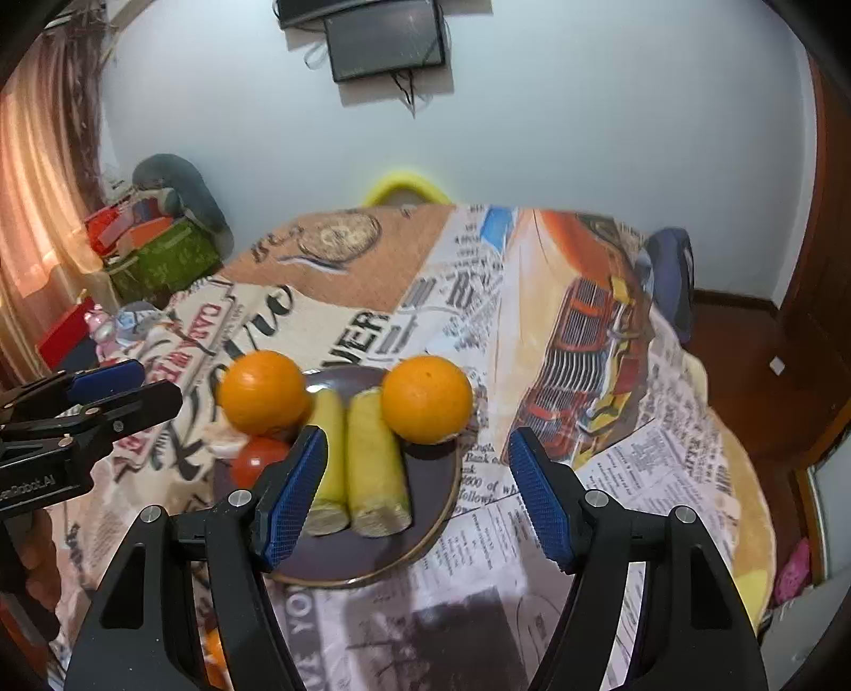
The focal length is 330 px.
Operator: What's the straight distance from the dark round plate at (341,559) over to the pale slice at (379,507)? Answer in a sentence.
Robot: The Euclidean distance from the dark round plate at (341,559) to the pale slice at (379,507) measures 1.9in.
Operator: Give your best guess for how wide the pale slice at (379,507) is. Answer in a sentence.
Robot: The pale slice at (379,507) is roughly 1.4in across.
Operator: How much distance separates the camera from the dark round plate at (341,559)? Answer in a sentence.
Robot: The z-distance from the camera to the dark round plate at (341,559) is 6.8in.
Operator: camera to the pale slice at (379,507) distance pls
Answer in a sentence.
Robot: The pale slice at (379,507) has a depth from the camera of 6.8in.
